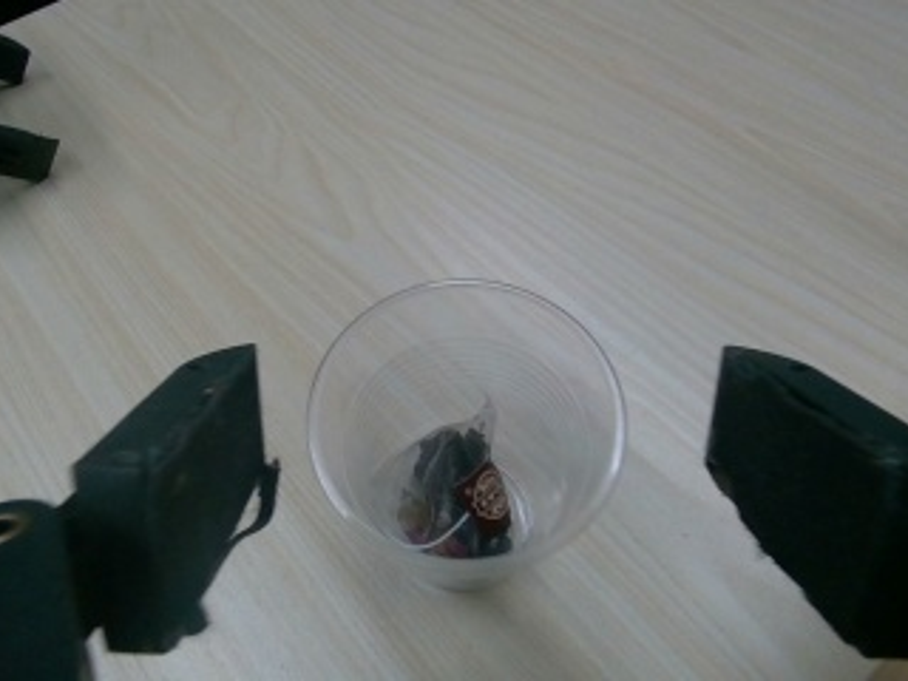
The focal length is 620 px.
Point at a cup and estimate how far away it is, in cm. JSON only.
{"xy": [463, 358], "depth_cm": 17.4}
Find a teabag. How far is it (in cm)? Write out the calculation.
Pixel: (455, 506)
Opposite edges: (405, 491), (501, 476)
Apparent size = √((501 − 405)² + (491 − 476)²) = 97 px
True size ≈ 3.0 cm
Distance from the camera = focal length × true size ÷ apparent size = 620 × 3.0 ÷ 97 = 19.2 cm
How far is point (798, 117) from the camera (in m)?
0.32
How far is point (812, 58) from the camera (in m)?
0.34
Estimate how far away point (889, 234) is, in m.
0.27
